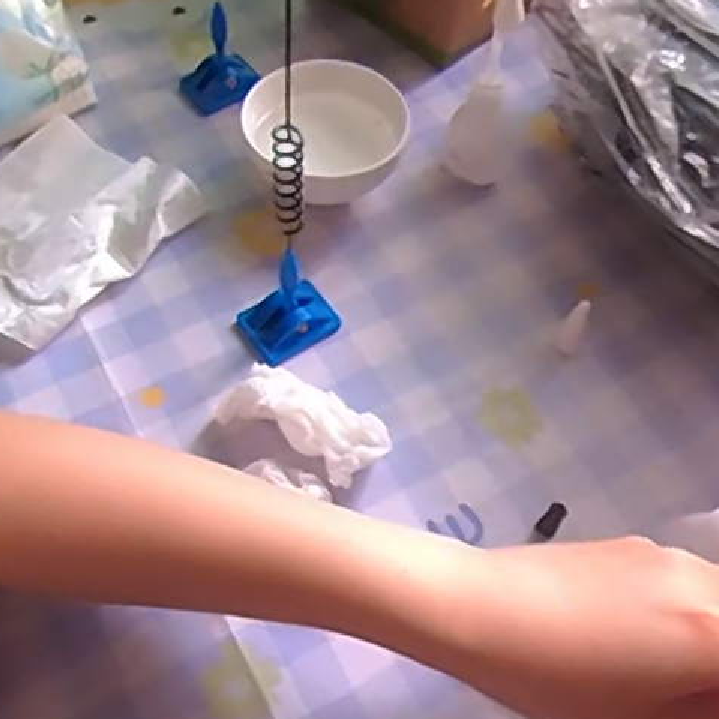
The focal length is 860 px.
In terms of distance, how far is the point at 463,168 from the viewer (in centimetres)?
49.1

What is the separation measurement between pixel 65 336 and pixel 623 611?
0.293 metres

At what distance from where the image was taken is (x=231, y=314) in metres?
0.444

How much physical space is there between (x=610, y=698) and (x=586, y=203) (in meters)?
0.299

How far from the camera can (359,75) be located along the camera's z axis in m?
0.486

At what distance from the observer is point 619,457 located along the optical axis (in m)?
0.416

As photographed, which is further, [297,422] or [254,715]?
[297,422]

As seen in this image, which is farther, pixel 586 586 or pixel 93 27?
pixel 93 27

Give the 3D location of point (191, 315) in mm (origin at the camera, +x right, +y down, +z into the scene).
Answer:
(-88, -23, 442)

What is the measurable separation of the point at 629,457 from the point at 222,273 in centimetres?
22.6

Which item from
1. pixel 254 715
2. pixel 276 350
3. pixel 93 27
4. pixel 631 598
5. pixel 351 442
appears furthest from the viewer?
pixel 93 27

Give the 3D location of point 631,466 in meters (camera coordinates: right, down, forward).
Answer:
(0.128, 0.050, 0.413)

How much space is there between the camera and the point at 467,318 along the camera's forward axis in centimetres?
45.3

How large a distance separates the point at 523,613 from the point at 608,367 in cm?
19.7

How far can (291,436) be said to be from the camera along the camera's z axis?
39.2 centimetres

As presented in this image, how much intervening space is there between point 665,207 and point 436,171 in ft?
0.491

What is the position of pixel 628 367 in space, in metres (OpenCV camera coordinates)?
(0.136, 0.004, 0.444)

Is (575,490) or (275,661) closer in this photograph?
(275,661)

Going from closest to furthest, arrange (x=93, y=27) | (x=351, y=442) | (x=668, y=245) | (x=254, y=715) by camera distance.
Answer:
(x=254, y=715), (x=351, y=442), (x=668, y=245), (x=93, y=27)

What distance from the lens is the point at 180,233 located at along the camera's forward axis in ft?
1.529

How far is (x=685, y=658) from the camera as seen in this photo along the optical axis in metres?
0.267

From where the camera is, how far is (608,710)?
0.899 feet

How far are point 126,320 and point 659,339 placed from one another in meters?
0.277
